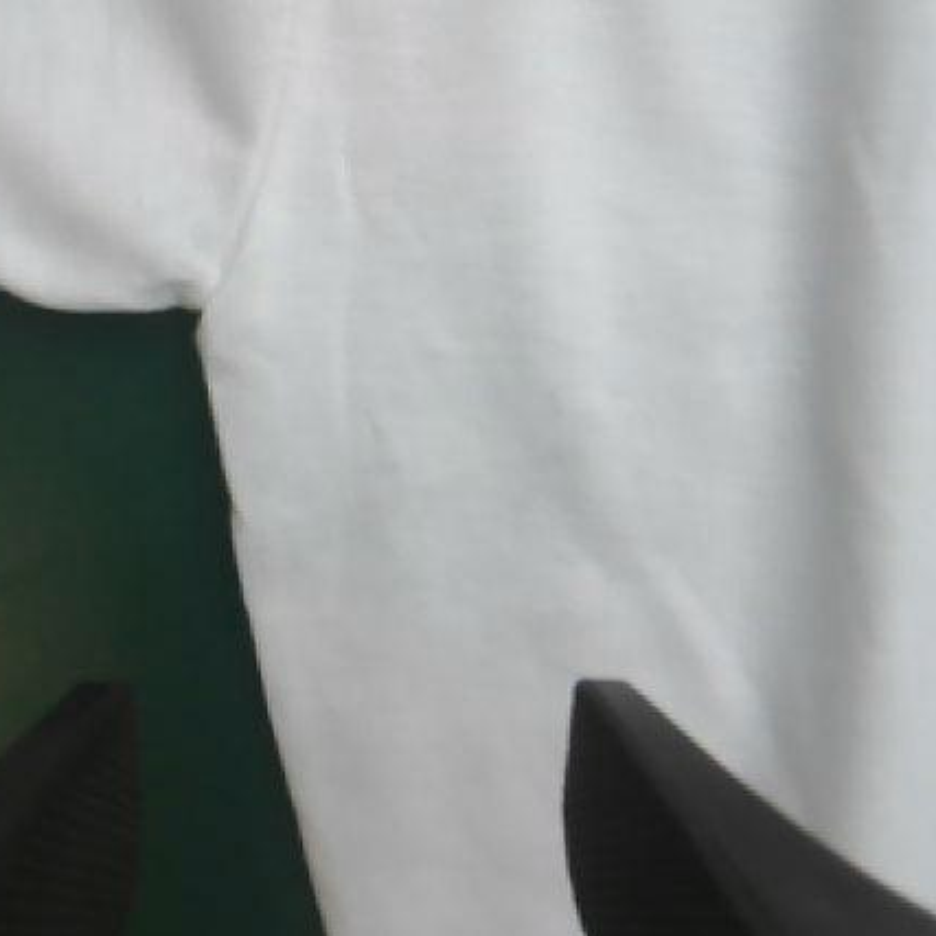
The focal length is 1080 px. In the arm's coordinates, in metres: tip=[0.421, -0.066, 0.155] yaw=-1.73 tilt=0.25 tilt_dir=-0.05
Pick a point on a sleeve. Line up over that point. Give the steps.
Sleeve: at (62, 154)
Where the gripper would land: (368, 602)
Gap right in the picture ~ -0.049 m
Gap up in the picture ~ 0.078 m
Picture right, in the arm's axes = (cos(yaw), sin(yaw)) = (cos(-1.73), sin(-1.73)) = (-0.159, -0.987)
Picture up, in the arm's axes = (-sin(yaw), cos(yaw)) = (0.987, -0.159)
Move = gap right * picture right + gap up * picture up = -0.049 * (-0.159, -0.987) + 0.078 * (0.987, -0.159) = (0.085, 0.036) m
Target = tip + move = (0.421, -0.066) + (0.085, 0.036) = (0.506, -0.030) m
Length of the move = sqrt(0.085**2 + 0.036**2) = 0.092 m
Lined up before the move (within 0.02 m)? 0.092 >= 0.02, so no
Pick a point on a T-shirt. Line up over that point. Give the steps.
T-shirt: at (628, 334)
Where the gripper would land: (368, 602)
Gap right in the picture ~ 0.045 m
Gap up in the picture ~ 0.046 m
Picture right, in the arm's axes = (cos(yaw), sin(yaw)) = (cos(-1.73), sin(-1.73)) = (-0.159, -0.987)
Picture up, in the arm's axes = (-sin(yaw), cos(yaw)) = (0.987, -0.159)
Move = gap right * picture right + gap up * picture up = 0.045 * (-0.159, -0.987) + 0.046 * (0.987, -0.159) = (0.038, -0.052) m
Target = tip + move = (0.421, -0.066) + (0.038, -0.052) = (0.459, -0.118) m
Length of the move = sqrt(0.038**2 + (-0.052)**2) = 0.064 m
Lined up before the move (within 0.02 m)? 0.064 >= 0.02, so no
